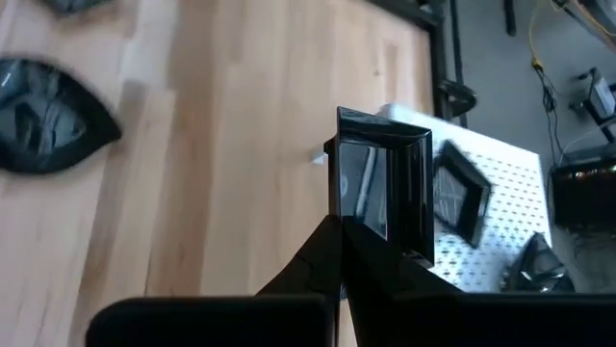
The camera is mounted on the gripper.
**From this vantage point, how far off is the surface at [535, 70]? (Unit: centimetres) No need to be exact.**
It's about 259 cm away.

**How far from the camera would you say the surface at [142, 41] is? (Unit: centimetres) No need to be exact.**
Its depth is about 29 cm.

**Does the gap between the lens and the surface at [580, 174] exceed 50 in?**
yes

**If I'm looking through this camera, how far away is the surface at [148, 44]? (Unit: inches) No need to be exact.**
Estimated at 11 in.

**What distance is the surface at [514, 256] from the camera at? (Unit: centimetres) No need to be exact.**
Close to 28 cm.

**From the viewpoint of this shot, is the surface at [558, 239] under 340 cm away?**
yes

